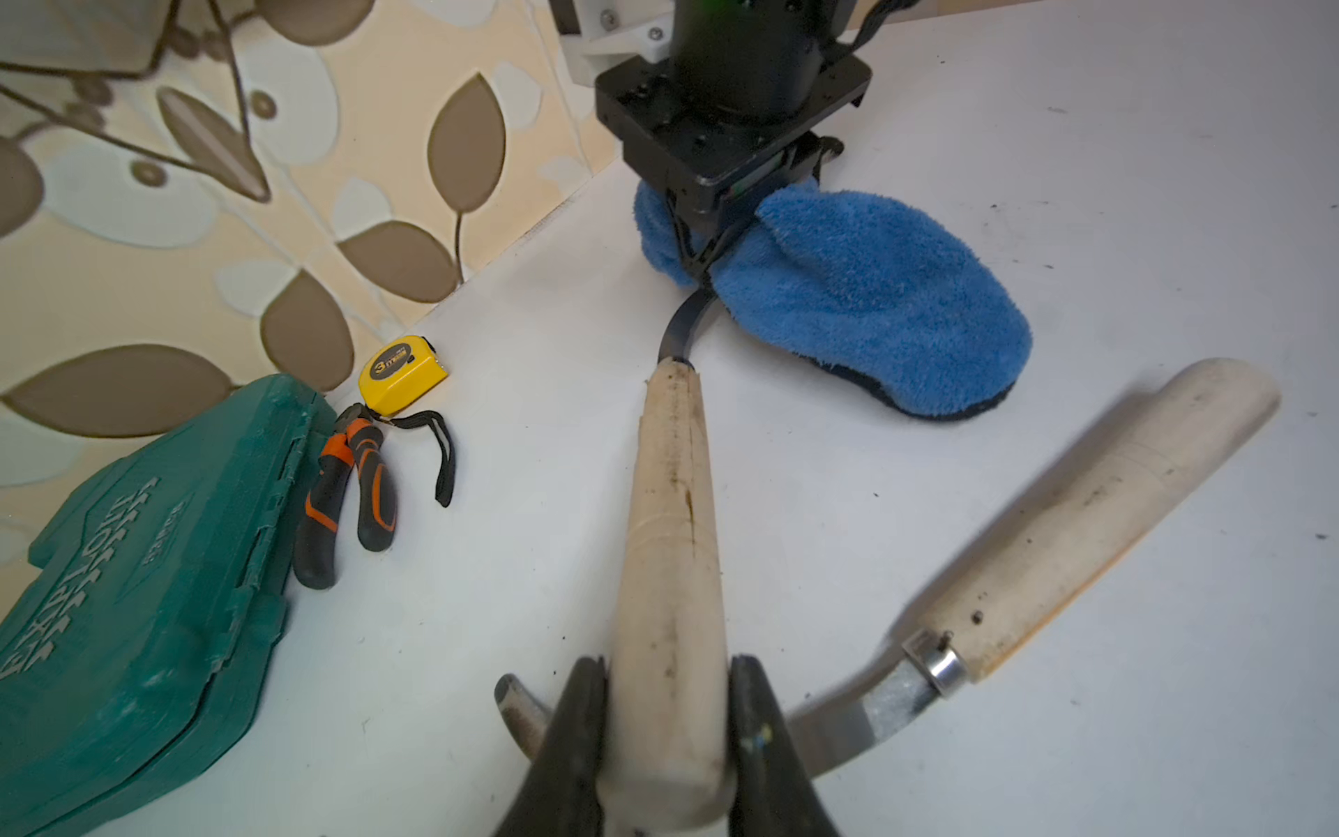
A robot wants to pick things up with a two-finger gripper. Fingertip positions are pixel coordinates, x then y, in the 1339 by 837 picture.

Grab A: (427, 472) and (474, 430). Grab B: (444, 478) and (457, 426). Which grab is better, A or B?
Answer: A

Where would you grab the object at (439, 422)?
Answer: [[428, 456], [466, 423]]

